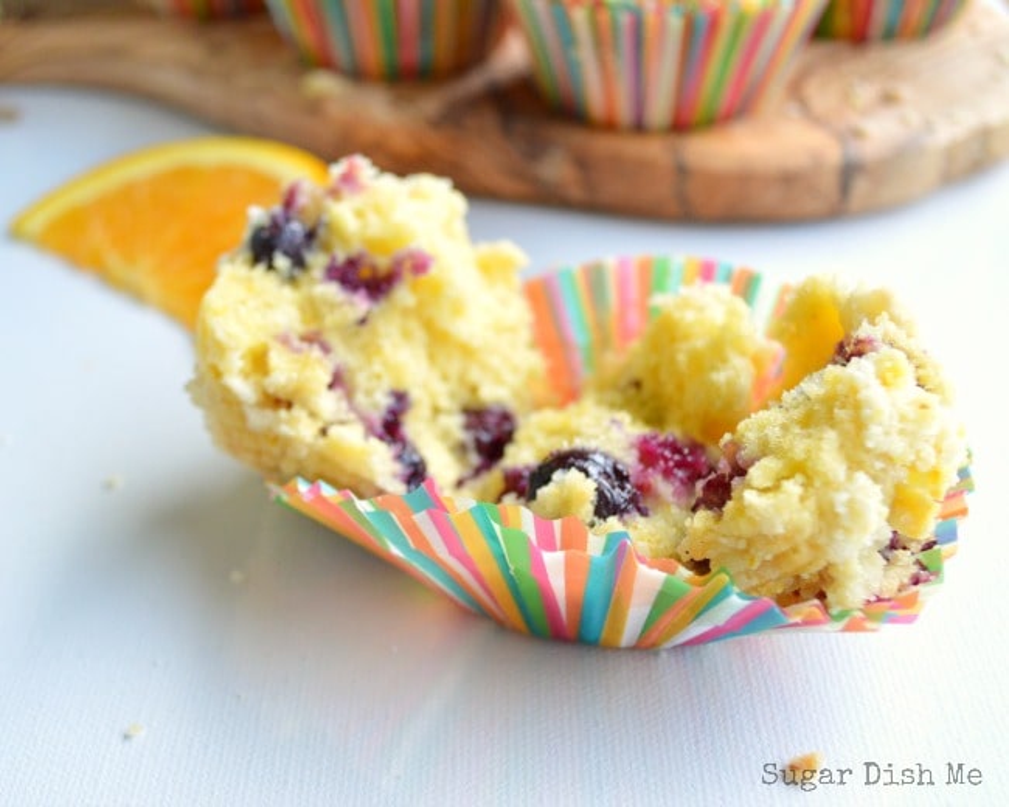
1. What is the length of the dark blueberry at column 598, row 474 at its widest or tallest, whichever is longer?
Roughly 1.3 centimeters.
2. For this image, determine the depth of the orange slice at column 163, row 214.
Its depth is about 28.7 centimeters.
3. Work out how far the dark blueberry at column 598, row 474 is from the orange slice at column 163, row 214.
I'd say 11.6 centimeters.
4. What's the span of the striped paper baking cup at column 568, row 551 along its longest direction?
8.0 centimeters.
